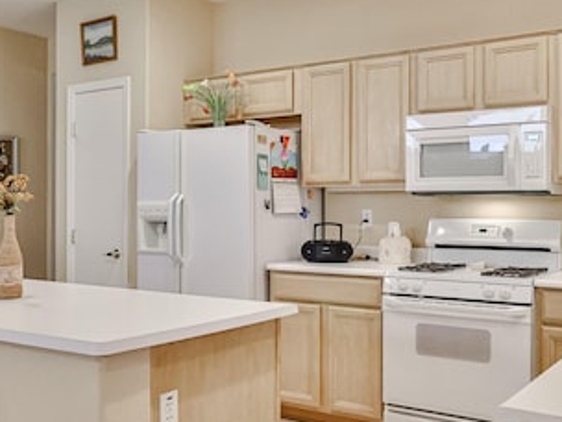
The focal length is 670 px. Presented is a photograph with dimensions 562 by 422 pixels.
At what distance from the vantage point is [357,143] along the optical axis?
13.0 feet

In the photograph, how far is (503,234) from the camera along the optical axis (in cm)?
370

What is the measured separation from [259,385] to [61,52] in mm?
3586

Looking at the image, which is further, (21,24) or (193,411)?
(21,24)

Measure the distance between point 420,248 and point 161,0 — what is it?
7.83ft

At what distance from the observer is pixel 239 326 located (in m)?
2.05

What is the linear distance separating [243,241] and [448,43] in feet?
5.56

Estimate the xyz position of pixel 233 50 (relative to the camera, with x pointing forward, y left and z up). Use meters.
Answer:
(4.89, 0.34, 1.17)

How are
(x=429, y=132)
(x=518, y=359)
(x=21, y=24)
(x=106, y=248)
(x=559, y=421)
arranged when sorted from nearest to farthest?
(x=559, y=421), (x=518, y=359), (x=429, y=132), (x=106, y=248), (x=21, y=24)

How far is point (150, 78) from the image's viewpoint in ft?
14.6

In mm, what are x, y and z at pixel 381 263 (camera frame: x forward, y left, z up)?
(3976, -607, -315)

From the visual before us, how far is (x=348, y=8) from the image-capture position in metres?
4.34

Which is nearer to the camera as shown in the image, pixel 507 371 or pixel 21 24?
pixel 507 371

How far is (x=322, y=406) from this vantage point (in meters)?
3.74

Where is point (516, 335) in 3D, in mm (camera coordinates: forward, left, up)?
(3050, -1094, -578)

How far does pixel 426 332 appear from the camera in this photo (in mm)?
3325

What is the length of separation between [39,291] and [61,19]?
295 cm

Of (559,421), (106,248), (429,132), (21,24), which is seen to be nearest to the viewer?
(559,421)

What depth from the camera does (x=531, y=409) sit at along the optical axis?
1112 millimetres

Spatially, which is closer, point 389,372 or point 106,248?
point 389,372

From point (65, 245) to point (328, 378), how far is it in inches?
89.5

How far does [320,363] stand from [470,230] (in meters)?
1.15

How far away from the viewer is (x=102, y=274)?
4.67 meters
